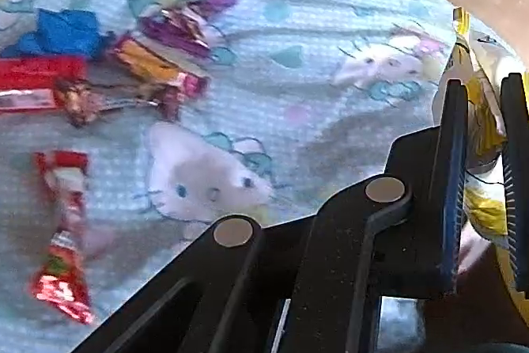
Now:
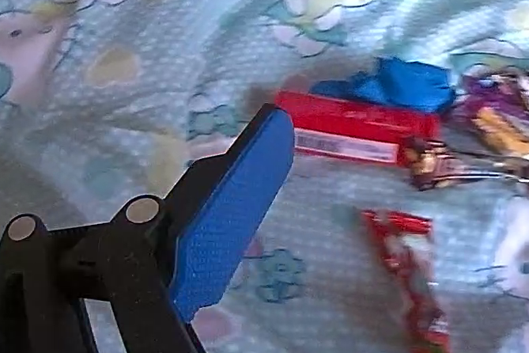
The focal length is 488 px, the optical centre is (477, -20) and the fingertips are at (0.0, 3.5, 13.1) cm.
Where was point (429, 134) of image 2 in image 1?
[74, 74]
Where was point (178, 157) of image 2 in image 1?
out of view
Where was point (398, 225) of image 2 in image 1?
[56, 162]
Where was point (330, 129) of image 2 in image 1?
[1, 87]
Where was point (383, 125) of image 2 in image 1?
[38, 73]
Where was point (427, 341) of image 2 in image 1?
[51, 255]
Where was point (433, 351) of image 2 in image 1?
[55, 263]
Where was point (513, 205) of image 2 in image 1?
[155, 130]
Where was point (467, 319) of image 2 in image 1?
[126, 243]
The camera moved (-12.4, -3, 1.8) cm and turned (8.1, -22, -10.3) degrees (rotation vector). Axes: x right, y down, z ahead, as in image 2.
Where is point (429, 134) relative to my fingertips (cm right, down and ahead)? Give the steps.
Same point in image 1: (74, 74)
Lens distortion: too large to triangulate
Estimated depth ≈ 25.5 cm
Right of the camera ≈ -2.6 cm
Down from the camera ≈ 8.3 cm
Offset = (right, down, depth) - fingertips = (-2.6, 8.3, 25.5) - (0.0, 3.5, 13.1) = (-2.6, 4.8, 12.4) cm
Between the fingers? no
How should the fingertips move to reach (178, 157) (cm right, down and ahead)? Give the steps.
Same point in image 1: out of view, so can't triangulate
Estimated depth ≈ 19.1 cm
Right of the camera ≈ -14.4 cm
Down from the camera ≈ 8.5 cm
Offset = (right, down, depth) - fingertips = (-14.4, 8.5, 19.1) - (0.0, 3.5, 13.1) = (-14.4, 5.0, 6.0) cm
Between the fingers? no
